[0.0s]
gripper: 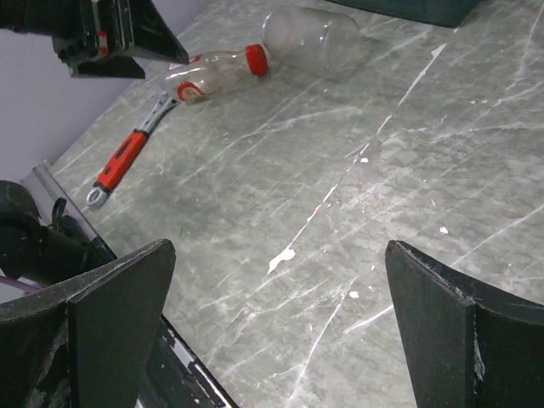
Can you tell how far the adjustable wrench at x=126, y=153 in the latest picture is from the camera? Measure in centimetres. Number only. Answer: 55.7
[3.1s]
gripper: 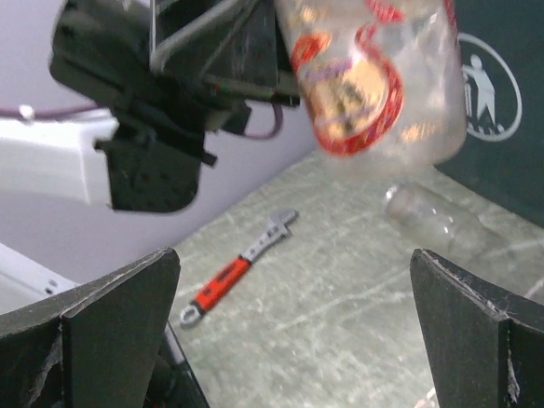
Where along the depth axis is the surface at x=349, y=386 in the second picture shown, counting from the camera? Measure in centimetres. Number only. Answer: 44.0
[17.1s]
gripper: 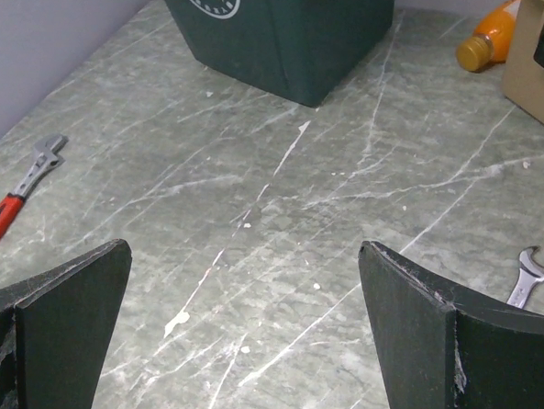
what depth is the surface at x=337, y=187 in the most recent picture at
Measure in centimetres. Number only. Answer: 47.5
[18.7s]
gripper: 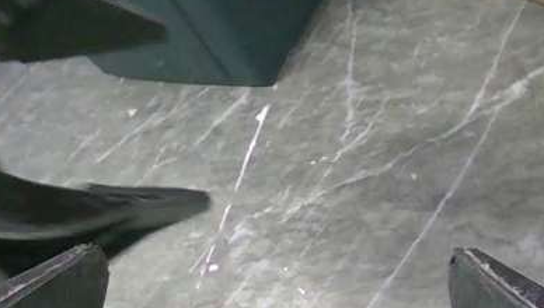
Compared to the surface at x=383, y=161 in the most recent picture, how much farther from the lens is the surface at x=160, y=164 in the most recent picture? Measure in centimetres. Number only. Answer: 12.3
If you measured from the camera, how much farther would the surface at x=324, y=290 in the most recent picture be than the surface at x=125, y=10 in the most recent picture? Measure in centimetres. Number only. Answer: 17.0
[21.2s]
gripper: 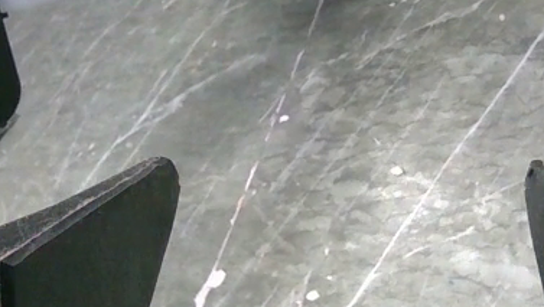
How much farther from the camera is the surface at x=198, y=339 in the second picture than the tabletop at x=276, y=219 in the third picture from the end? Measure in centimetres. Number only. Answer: 11.2
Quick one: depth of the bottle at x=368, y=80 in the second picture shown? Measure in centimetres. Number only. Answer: 12.9
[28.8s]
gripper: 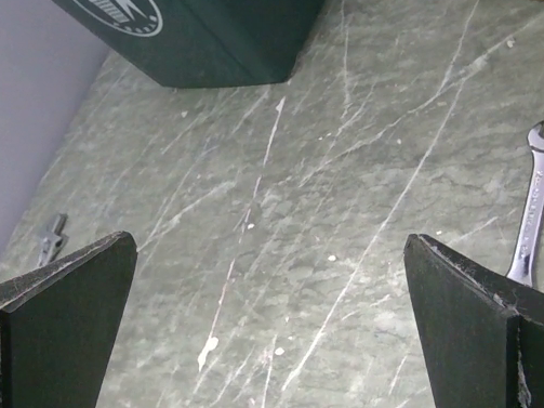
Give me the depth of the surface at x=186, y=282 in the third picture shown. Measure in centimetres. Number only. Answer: 44.4
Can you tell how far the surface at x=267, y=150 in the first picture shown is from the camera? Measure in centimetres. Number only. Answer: 45.1
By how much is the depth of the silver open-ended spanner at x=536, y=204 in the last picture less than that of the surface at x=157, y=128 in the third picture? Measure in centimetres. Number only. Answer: 25.1
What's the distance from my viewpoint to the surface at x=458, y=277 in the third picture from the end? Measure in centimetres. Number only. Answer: 13.6
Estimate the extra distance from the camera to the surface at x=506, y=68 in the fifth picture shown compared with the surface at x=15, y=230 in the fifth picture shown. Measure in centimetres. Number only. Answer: 28.5
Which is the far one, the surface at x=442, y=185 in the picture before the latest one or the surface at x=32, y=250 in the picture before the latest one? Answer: surface at x=442, y=185 in the picture before the latest one
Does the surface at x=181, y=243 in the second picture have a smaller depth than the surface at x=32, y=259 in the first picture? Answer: nope
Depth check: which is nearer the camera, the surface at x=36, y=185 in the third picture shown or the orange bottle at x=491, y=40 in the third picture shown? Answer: orange bottle at x=491, y=40 in the third picture shown
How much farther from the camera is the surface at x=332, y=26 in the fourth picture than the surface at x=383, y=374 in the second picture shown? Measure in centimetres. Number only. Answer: 19.0
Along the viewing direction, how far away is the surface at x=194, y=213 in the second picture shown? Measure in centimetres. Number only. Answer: 79.2
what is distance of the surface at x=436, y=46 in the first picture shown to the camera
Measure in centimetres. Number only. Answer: 41.5
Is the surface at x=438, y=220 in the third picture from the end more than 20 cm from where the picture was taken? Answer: yep
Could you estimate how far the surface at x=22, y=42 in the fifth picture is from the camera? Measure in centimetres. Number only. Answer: 76.4
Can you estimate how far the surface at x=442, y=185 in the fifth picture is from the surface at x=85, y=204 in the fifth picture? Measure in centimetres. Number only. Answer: 29.9
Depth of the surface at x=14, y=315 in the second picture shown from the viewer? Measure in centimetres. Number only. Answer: 9.1
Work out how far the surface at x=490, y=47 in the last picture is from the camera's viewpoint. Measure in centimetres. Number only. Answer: 44.3
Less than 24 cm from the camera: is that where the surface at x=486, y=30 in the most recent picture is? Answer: nope
